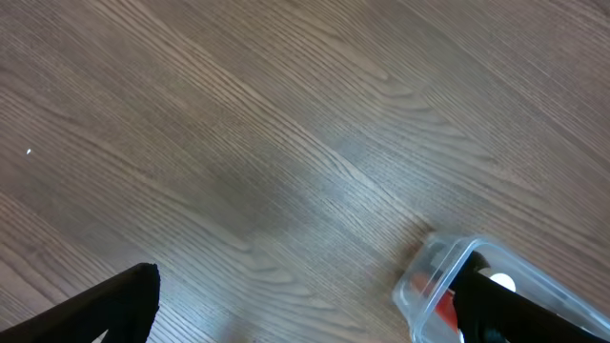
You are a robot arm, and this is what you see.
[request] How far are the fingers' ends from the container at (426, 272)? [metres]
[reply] 0.359m
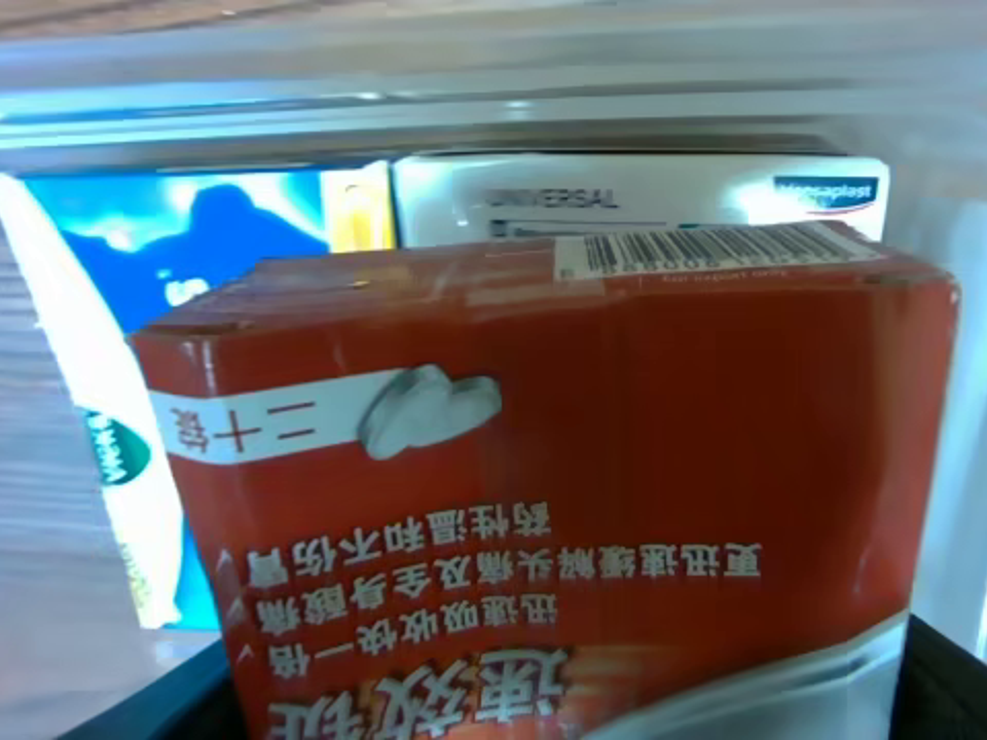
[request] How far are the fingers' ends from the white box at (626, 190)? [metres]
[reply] 0.071m
